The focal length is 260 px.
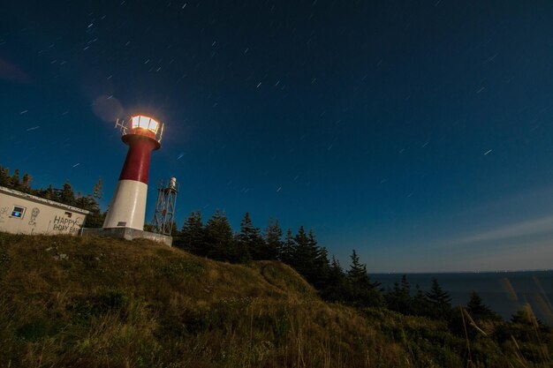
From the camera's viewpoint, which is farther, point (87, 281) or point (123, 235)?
point (123, 235)

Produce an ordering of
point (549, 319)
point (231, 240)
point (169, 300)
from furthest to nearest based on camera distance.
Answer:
point (231, 240)
point (169, 300)
point (549, 319)

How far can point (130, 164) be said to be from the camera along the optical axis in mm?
22172

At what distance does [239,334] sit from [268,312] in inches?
90.6

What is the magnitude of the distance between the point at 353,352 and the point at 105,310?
7.03m

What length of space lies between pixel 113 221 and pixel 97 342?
18961 mm

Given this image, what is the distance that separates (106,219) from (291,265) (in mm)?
27587

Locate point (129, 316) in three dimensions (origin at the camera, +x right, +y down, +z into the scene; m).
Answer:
(-4.01, 3.61, 7.08)

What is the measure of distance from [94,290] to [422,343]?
1188cm

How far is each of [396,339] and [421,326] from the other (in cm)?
308

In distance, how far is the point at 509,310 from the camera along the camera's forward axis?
252 ft

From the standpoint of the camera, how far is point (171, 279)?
1421 centimetres

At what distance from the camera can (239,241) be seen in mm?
44562

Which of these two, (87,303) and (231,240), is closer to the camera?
(87,303)

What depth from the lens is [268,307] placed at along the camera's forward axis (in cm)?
979

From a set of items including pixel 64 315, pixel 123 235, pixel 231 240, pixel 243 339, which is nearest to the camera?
pixel 243 339

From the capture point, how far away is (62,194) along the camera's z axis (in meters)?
50.7

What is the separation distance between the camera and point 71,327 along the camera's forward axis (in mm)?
5363

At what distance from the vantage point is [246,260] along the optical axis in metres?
33.3

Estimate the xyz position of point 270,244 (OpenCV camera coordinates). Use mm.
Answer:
(-1000, 10465, 45250)

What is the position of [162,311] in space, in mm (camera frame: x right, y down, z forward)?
(-4012, 4496, 9180)

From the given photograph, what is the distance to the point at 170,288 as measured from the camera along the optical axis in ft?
42.8

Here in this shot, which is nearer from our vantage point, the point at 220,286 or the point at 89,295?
the point at 89,295
